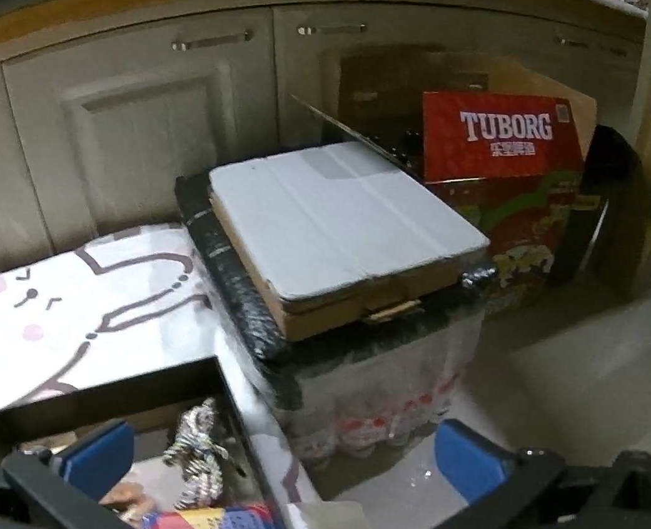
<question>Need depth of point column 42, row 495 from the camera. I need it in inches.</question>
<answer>The depth is 2.1 in.</answer>
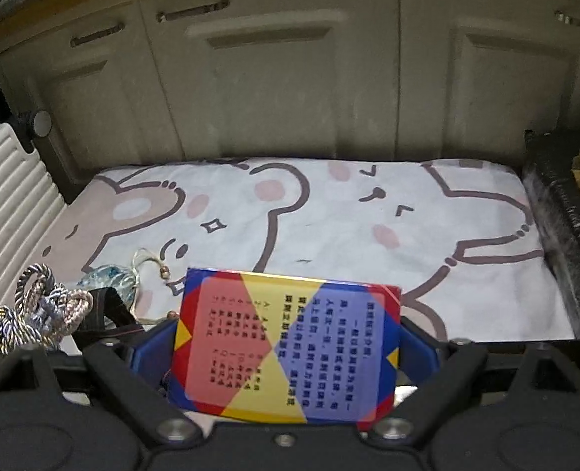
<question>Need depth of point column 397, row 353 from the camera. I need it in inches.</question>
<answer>The depth is 4.2 in.</answer>
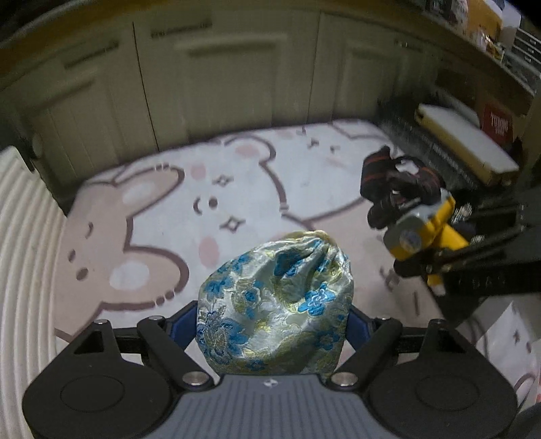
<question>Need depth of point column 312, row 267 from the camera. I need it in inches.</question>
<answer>The depth is 4.6 in.</answer>
